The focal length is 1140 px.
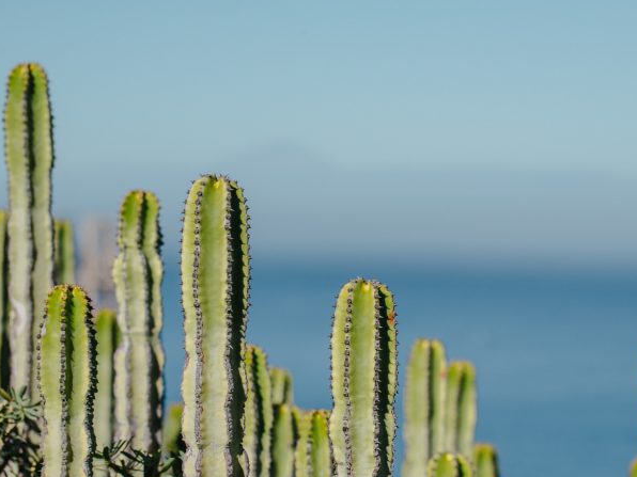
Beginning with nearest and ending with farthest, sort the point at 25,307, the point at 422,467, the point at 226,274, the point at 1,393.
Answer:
the point at 226,274 → the point at 1,393 → the point at 25,307 → the point at 422,467

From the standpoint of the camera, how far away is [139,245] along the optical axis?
6.88 m

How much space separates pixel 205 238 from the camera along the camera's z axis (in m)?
4.99

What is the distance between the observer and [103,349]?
7391 millimetres

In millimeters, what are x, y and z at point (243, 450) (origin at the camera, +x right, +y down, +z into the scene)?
(-344, 971, 5146)

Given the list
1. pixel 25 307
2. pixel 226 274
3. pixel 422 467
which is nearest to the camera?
pixel 226 274

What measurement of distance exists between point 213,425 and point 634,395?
198 feet

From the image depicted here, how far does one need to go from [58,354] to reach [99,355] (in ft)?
7.35

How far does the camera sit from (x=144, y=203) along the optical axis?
700 centimetres

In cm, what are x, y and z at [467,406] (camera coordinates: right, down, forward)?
(119, 134, 904)

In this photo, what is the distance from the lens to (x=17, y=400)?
19.5 feet

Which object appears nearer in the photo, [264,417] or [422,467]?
[264,417]

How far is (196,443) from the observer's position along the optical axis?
4.95 metres

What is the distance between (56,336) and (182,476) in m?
1.20

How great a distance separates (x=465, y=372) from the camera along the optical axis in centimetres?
915

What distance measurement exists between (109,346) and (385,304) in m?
2.92

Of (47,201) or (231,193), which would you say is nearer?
(231,193)

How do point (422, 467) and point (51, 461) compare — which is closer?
point (51, 461)

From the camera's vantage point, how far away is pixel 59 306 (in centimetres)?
521

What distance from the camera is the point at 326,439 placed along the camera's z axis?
6431 millimetres

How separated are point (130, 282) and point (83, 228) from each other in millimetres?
28341

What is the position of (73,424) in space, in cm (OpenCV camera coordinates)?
(-114, 86, 524)

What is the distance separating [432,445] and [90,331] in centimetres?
401
